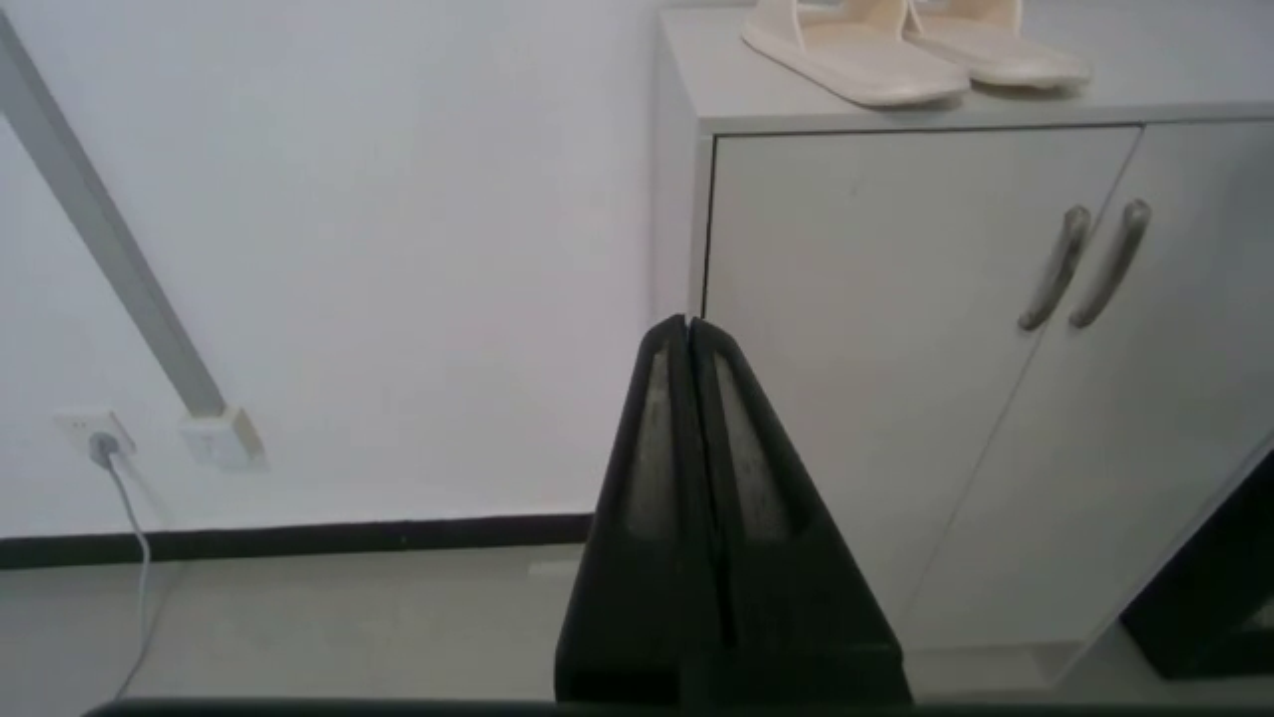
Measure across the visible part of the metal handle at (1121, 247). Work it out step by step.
True size ≈ 8.0 cm
Opposite edges: (1081, 327), (1145, 201)
Apparent size = sqrt((1145 - 1081)^2 + (327 - 201)^2) = 141 px
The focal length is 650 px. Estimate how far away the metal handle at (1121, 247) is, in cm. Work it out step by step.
Distance = focal length * true size / apparent size = 650 * 8.0 / 141 = 36.9 cm
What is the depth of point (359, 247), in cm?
61.4
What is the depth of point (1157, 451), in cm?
49.5
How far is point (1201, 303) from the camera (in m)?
0.408
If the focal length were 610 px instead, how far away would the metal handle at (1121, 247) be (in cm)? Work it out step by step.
Distance = focal length * true size / apparent size = 610 * 8.0 / 141 = 34.6 cm
